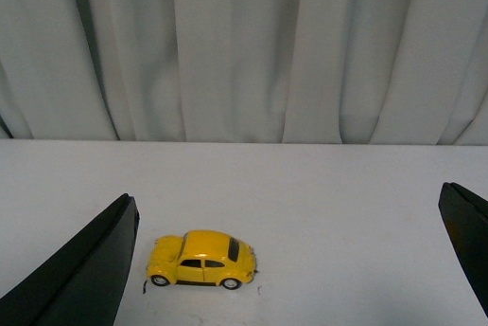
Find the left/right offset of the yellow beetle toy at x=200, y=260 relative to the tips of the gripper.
left: 47 mm
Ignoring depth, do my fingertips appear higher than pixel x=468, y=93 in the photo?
no
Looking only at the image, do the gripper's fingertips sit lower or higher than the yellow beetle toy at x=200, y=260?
higher
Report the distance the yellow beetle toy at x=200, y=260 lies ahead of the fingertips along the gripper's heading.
159 mm
